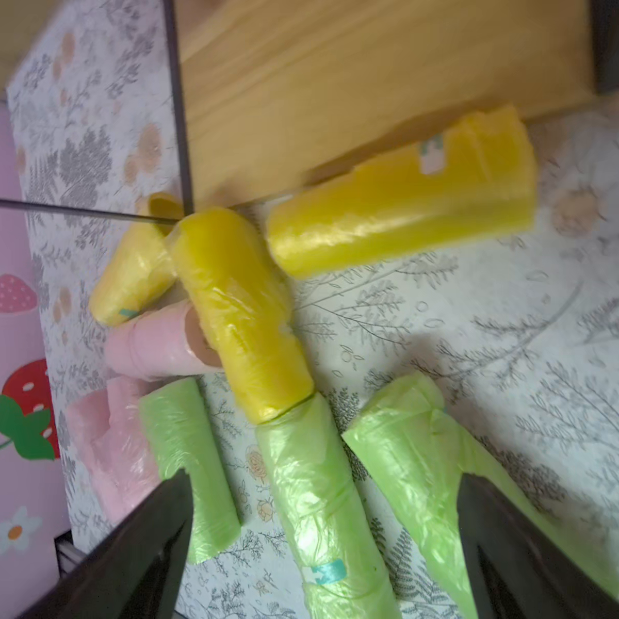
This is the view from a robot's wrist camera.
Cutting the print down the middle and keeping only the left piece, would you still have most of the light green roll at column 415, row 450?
no
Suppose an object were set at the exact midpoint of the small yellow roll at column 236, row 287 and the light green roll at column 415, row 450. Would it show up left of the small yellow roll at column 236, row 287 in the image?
no
